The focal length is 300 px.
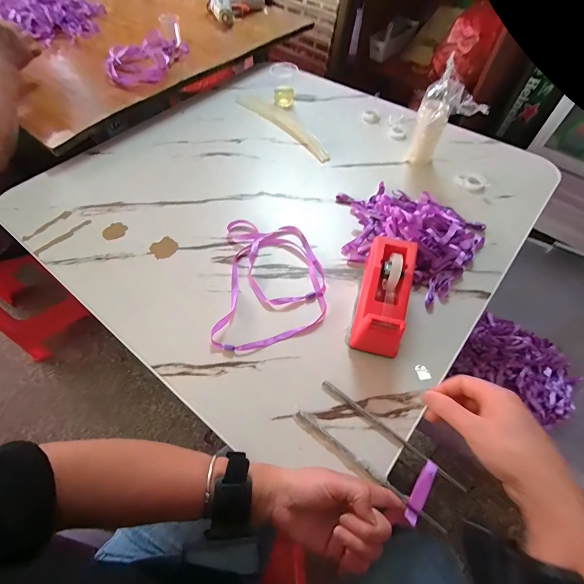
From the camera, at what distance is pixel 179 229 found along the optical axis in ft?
1.71

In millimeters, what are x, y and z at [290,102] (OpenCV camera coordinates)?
(-9, -460, 789)

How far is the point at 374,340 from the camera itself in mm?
373

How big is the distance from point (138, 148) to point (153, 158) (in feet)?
0.16

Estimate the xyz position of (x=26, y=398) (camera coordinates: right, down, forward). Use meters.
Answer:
(-0.993, 0.401, 1.050)

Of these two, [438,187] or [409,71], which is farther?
[409,71]

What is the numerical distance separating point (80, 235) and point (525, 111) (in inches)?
73.48

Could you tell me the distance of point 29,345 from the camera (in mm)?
1067

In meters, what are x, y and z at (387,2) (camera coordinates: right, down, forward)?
(0.428, -1.314, 1.532)

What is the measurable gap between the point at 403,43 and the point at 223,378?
76.64 inches

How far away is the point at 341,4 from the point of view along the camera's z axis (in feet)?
4.74

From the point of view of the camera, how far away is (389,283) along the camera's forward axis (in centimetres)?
38.9

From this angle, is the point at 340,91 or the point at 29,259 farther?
the point at 29,259

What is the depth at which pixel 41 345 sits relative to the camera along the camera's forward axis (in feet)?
3.61

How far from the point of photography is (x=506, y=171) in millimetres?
645

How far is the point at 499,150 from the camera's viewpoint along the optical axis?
2.243 ft

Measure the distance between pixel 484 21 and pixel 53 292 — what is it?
6.962 ft

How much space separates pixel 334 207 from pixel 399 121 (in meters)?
0.30

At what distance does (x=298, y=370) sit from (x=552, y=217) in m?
1.61

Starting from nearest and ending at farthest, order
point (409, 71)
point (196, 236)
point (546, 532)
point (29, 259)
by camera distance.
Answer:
point (546, 532) → point (196, 236) → point (29, 259) → point (409, 71)

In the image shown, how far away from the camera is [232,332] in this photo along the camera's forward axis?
16.01 inches

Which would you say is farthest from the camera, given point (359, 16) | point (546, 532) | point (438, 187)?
point (359, 16)

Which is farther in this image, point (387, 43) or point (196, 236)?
point (387, 43)
